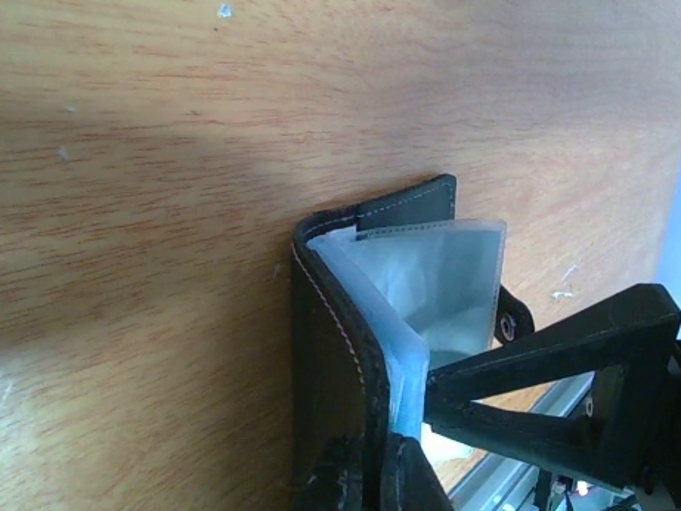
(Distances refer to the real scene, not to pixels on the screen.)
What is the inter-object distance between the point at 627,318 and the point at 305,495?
0.383ft

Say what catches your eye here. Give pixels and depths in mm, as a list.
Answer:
- card holder (337, 321): 111 mm

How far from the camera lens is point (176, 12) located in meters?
0.111

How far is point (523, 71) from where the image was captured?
9.43 inches

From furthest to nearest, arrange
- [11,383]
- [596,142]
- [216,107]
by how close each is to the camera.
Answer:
[596,142] → [216,107] → [11,383]

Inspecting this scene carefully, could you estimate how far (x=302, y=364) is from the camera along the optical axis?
0.489 ft

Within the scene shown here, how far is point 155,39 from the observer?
0.356 feet

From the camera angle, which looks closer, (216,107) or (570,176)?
(216,107)

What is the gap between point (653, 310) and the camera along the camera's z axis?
15.2cm

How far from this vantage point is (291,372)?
16.2cm

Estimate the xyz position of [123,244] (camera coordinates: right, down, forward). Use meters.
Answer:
(-0.042, -0.002, 0.113)

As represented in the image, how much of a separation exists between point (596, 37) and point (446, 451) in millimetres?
227

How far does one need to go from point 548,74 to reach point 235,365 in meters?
0.201

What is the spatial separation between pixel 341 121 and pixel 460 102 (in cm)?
6.5

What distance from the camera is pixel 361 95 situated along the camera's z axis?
6.26 inches

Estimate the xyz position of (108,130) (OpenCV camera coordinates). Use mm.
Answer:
(-41, -22, 105)

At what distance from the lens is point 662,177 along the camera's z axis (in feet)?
1.808

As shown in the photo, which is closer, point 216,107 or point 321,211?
point 216,107
